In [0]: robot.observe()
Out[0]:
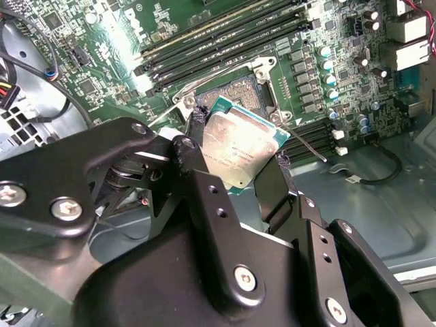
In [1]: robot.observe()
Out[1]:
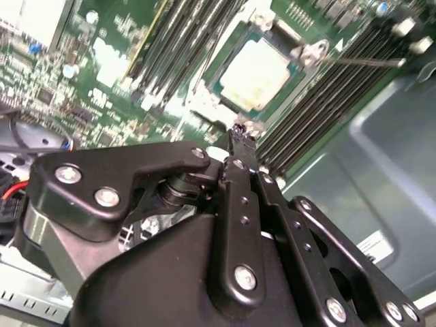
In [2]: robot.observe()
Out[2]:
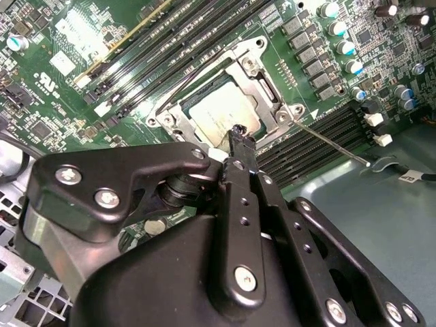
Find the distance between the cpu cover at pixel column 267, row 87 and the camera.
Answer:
18.7 cm
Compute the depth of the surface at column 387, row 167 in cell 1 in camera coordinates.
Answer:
17.8 cm
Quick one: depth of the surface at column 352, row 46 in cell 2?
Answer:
17.0 cm
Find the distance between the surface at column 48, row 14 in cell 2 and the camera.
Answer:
16.6 cm
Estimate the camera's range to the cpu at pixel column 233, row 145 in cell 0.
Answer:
15.0 cm
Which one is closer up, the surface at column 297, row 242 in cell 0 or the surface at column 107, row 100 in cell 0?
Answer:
The surface at column 297, row 242 in cell 0
